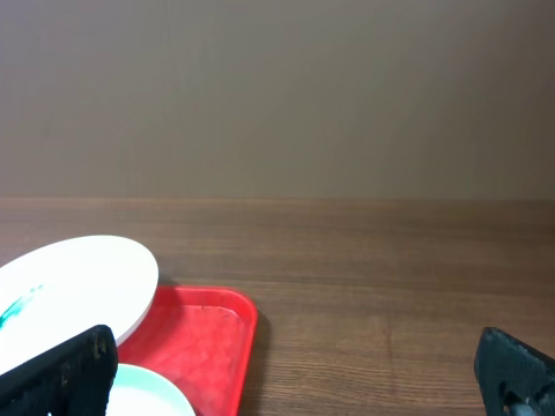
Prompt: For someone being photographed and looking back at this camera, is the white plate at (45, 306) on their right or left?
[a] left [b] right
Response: b

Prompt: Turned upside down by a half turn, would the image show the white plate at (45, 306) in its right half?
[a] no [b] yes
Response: b

